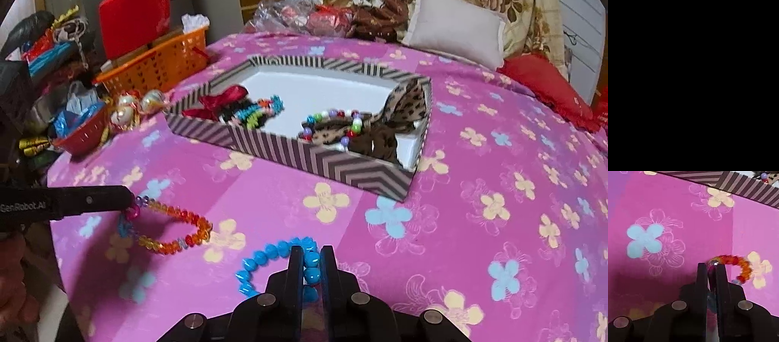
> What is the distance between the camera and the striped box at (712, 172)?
190 millimeters
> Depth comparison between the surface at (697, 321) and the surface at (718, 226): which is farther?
the surface at (718, 226)
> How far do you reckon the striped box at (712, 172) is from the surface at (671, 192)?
51 millimeters
